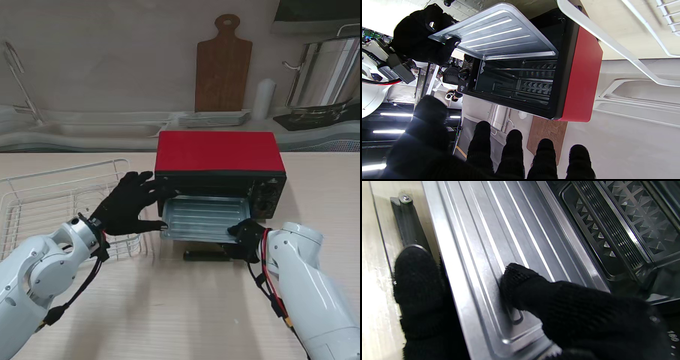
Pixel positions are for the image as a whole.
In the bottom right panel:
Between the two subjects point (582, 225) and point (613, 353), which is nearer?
point (613, 353)

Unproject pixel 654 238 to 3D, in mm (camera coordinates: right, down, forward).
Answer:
(205, -49, 234)

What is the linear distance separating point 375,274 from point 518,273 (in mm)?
119

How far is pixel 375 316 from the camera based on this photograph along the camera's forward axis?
10.5 centimetres

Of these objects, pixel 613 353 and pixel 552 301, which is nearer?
pixel 613 353

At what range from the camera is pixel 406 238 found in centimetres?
12.2

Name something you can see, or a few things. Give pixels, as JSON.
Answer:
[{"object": "tray", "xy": [478, 238]}]

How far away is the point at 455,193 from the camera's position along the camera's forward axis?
0.415 ft

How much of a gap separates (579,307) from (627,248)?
0.249 metres

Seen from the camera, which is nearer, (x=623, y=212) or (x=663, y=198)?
(x=663, y=198)

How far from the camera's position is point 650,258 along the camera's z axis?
24.3 cm

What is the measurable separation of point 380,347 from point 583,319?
0.137 metres

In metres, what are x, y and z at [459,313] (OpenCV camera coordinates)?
(-0.036, 0.025, 0.084)

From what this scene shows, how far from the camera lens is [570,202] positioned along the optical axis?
0.941 ft

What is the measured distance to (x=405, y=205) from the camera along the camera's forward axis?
12.9 centimetres

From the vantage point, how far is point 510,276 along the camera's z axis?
103 mm

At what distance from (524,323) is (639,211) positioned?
0.260m

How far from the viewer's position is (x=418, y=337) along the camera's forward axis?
2.79 inches
